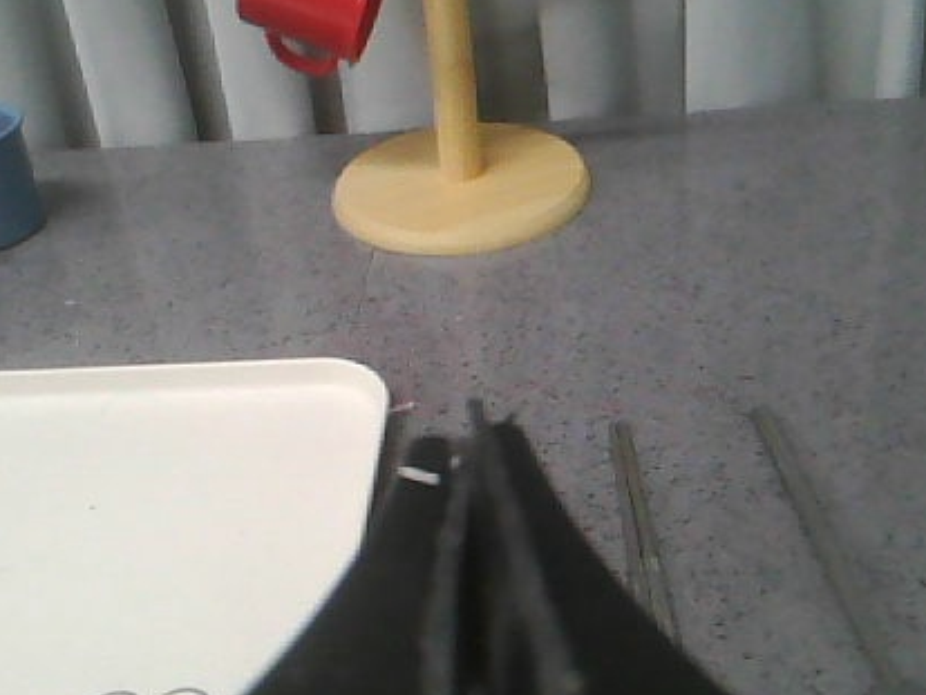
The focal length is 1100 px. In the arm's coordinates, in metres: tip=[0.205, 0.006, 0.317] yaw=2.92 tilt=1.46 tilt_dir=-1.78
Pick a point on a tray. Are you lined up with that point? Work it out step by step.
Tray: at (23, 575)
Where the gripper would land if it went straight down: below the picture
Error right in the picture ~ -0.187 m
Error up in the picture ~ 0.209 m
Picture right, in the arm's axes = (cos(yaw), sin(yaw)) = (cos(2.92), sin(2.92)) = (-0.976, 0.220)
Picture up, in the arm's axes = (-sin(yaw), cos(yaw)) = (-0.220, -0.976)
Move = error right * picture right + error up * picture up = -0.187 * (-0.976, 0.220) + 0.209 * (-0.220, -0.976) = (0.137, -0.245) m
Goal = tip + move = (0.205, 0.006) + (0.137, -0.245) = (0.342, -0.239) m
Length of the move = sqrt(0.137**2 + (-0.245)**2) = 0.281 m
Lined up (within 0.02 m)? 0.281 >= 0.02, so no
